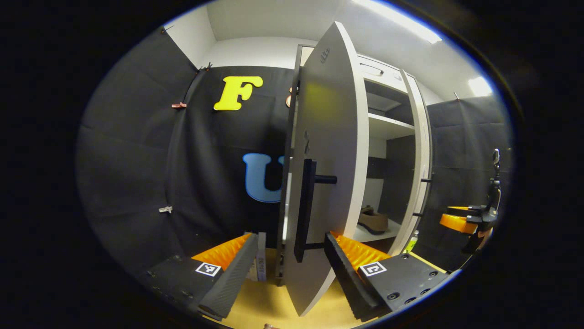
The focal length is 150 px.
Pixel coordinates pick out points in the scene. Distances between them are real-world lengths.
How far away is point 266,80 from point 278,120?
395 mm

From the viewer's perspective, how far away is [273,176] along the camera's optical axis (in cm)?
92.5

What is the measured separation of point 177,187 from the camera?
2.427ft

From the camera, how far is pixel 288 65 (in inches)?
36.27

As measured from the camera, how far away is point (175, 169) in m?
0.738

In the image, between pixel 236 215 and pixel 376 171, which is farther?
pixel 236 215

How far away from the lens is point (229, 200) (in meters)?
0.874

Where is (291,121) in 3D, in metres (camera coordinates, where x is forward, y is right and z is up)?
(0.399, 0.000, 0.146)

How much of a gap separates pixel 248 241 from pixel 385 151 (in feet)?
2.514

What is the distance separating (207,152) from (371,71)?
3.293ft

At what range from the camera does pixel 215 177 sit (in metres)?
0.844

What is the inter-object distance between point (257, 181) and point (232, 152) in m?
0.266

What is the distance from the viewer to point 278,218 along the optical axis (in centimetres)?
94.1

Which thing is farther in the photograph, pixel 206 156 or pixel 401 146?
pixel 206 156

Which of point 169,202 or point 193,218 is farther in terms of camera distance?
point 193,218

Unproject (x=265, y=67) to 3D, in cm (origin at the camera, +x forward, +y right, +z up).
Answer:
(88.6, -20.2, 89.0)

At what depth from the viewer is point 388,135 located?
1.863ft

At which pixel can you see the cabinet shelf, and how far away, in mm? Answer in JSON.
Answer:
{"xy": [364, 234], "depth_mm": 421}
